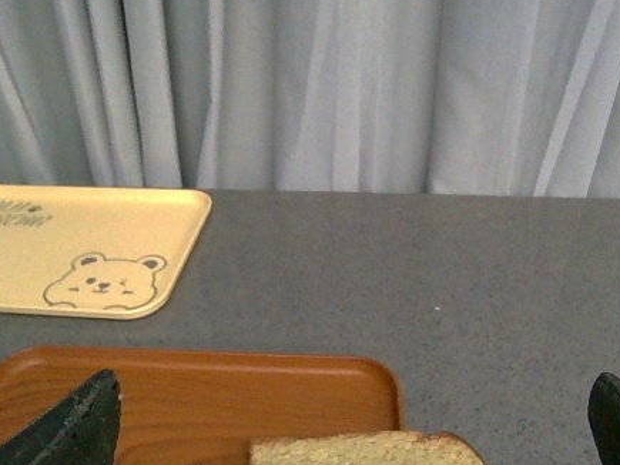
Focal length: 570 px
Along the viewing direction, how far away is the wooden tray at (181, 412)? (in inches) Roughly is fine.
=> It's roughly 16 in from the lens.
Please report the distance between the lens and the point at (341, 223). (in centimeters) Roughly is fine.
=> Maybe 63 cm.
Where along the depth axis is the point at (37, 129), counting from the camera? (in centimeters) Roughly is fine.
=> 69 cm.
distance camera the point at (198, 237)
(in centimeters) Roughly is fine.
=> I'd say 61 cm.
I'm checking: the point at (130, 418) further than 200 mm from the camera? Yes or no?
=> Yes
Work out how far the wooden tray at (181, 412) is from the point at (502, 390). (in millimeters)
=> Close to 236 mm.
